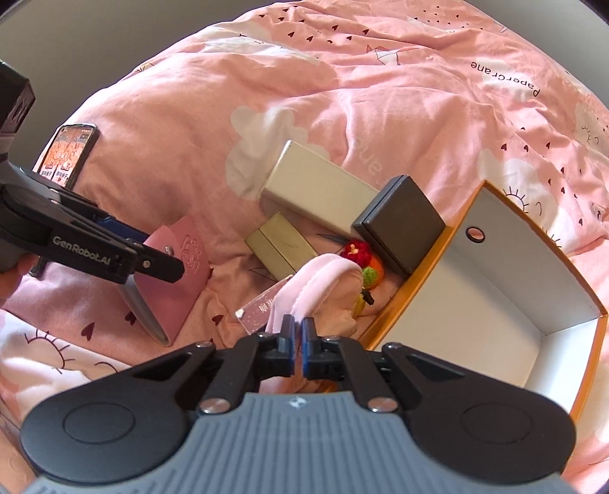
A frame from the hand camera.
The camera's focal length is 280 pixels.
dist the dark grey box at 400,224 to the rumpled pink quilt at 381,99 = 18.0 cm.
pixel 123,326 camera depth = 18.9 cm.
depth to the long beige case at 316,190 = 27.3 cm.
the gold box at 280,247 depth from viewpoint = 25.2 cm.
